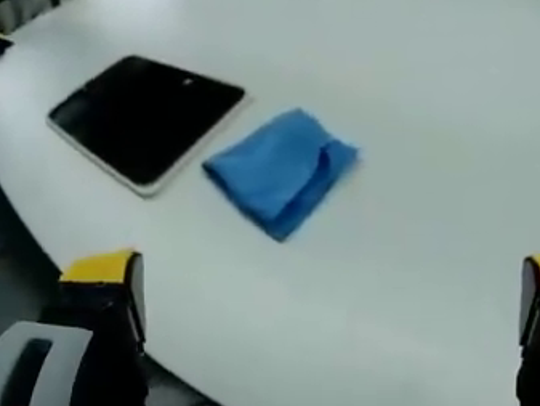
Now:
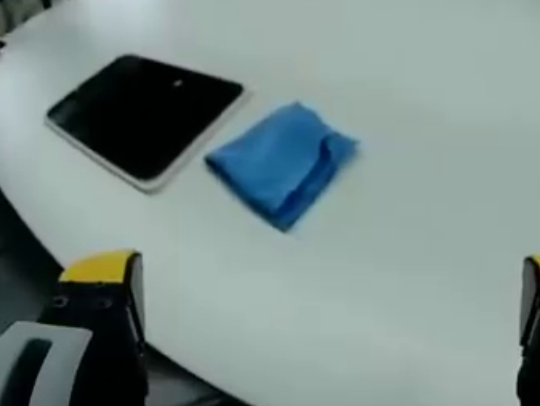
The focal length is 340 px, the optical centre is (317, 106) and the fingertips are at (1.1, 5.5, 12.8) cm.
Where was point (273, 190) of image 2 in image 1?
[270, 198]
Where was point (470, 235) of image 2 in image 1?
[470, 246]
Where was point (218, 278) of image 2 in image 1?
[213, 286]
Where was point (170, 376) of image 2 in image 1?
[163, 382]
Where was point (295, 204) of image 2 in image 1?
[292, 214]
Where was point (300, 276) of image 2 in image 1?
[295, 287]
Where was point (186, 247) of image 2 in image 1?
[183, 252]
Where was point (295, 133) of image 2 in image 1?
[295, 141]
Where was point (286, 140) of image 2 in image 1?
[285, 147]
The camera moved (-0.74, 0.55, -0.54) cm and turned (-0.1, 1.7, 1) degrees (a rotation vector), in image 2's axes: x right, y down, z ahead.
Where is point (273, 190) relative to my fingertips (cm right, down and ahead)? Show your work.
Same point in image 1: (270, 198)
Lens distortion: small
Corrected for the turn = (270, 198) rotated by (0.1, -1.7, -1) degrees = (261, 199)
Disparity in x = 261 - 273 = -12 px
Pixels from centre = 261 - 317 = -56 px
Depth = (focal length · move right - pixels from centre · move ahead) / disparity = (340 · (-0.74) - (-56) · (-0.54)) / (-12) = (-251.6 - 30.24) / (-12) = -281.84 / (-12) = 23.5 cm
Right of the camera ≈ -3.2 cm
Down from the camera ≈ 5.9 cm
Offset = (right, down, depth) - fingertips = (-3.2, 5.9, 23.5) - (1.1, 5.5, 12.8) = (-4.3, 0.4, 10.7) cm
Between the fingers? no
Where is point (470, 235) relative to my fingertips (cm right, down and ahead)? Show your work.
Same point in image 1: (470, 246)
Lens distortion: too large to triangulate
Estimated depth ≈ 22.5 cm
Right of the camera ≈ 11.5 cm
Down from the camera ≈ 9.7 cm
Offset = (right, down, depth) - fingertips = (11.5, 9.7, 22.5) - (1.1, 5.5, 12.8) = (10.4, 4.2, 9.7) cm
Between the fingers? no
